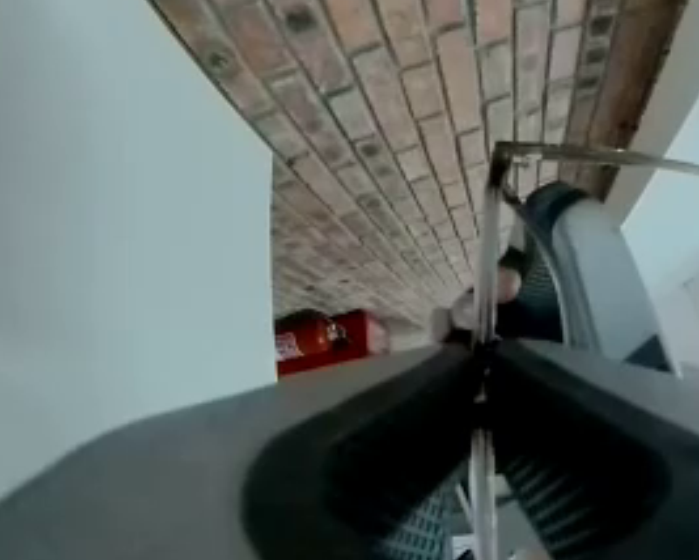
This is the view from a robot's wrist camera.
Tell me the distance between the camera and the surface at 611,140.
Answer: about 73 cm
Estimate the depth separation of the surface at 380,323 relative to the surface at 422,176.
Answer: about 119 cm
Tell me the distance between the surface at 187,181 and the surface at 422,176.
Answer: about 48 cm
So how far away from us is the surface at 187,181 in this picture?
Answer: about 46 cm
Please report the distance between the lens and the surface at 339,289.
Answer: about 143 cm
